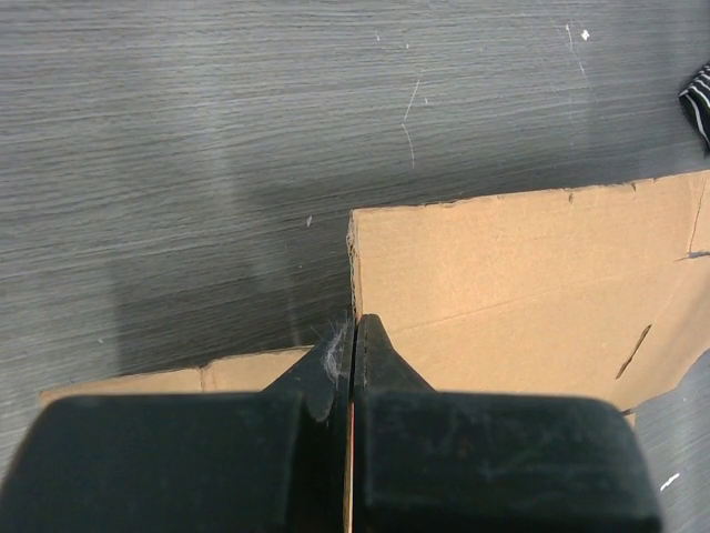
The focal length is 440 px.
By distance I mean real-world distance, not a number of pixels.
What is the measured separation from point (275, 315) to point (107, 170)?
0.120 metres

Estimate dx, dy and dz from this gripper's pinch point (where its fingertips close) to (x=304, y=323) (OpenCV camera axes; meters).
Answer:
(-0.030, 0.018, 0.123)

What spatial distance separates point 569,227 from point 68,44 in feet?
0.885

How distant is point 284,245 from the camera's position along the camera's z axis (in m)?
0.261

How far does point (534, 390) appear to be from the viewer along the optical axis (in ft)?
0.912

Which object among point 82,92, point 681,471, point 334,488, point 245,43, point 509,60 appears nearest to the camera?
point 334,488

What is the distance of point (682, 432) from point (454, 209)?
45.2 cm

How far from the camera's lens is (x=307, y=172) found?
260mm

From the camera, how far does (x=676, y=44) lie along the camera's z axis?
37.1cm

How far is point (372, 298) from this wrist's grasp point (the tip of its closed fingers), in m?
0.044

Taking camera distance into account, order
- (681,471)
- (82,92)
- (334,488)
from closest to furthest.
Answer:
1. (334,488)
2. (82,92)
3. (681,471)

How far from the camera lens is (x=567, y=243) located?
0.239 metres

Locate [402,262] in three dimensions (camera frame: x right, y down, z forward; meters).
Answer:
(0.021, -0.003, 0.194)

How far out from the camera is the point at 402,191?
287 millimetres

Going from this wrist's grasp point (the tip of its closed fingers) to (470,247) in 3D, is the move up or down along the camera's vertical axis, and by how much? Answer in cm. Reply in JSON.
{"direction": "up", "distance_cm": 2.7}

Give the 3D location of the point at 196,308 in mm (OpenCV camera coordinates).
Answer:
(-90, 22, 246)

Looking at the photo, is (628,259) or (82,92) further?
(628,259)

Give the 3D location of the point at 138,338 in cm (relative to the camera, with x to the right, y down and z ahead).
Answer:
(-11.9, 3.8, 23.6)

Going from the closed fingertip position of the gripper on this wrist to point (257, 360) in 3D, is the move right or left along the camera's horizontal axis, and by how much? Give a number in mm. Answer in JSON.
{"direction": "left", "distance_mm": 39}

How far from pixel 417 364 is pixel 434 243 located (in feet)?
0.211

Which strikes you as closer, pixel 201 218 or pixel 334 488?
pixel 334 488

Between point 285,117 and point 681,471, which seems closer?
point 285,117

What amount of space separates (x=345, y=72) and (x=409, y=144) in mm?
60

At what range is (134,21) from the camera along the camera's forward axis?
0.705 ft

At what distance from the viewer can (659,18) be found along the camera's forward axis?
0.359 metres

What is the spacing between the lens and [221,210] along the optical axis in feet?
0.800

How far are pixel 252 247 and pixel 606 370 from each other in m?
0.261
